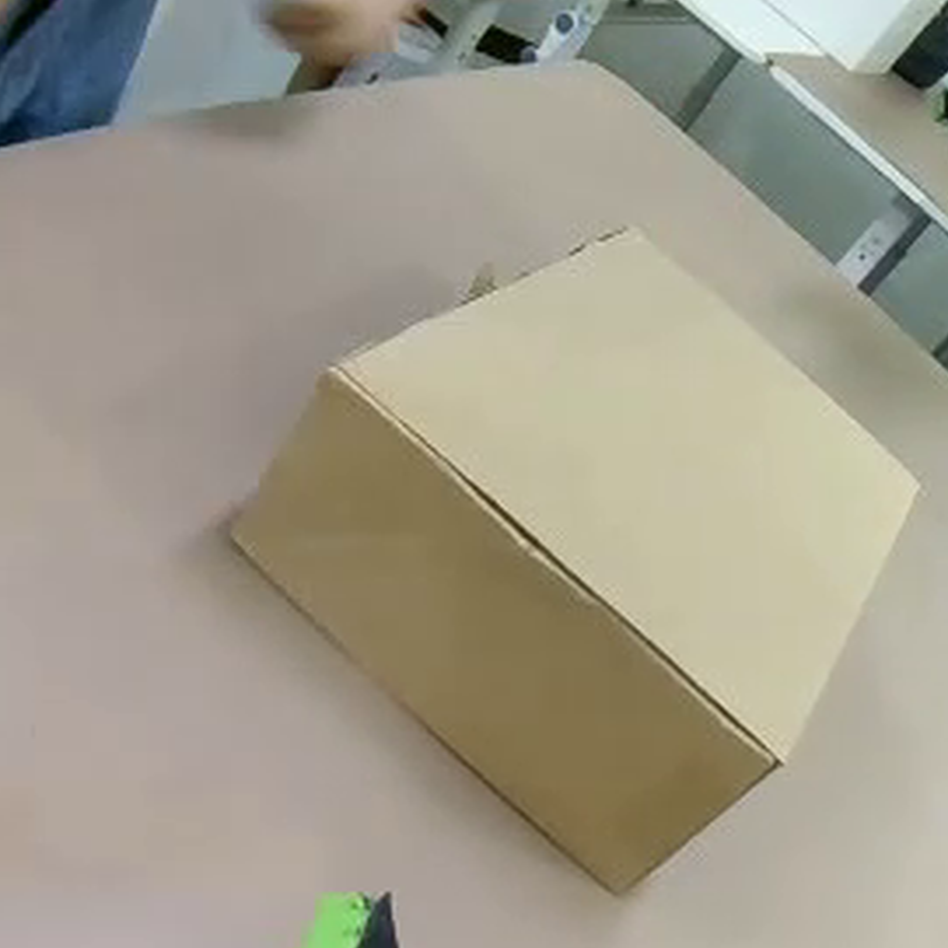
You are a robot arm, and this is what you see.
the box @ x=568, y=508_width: 0.17 metres
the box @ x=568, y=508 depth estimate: 0.39 metres
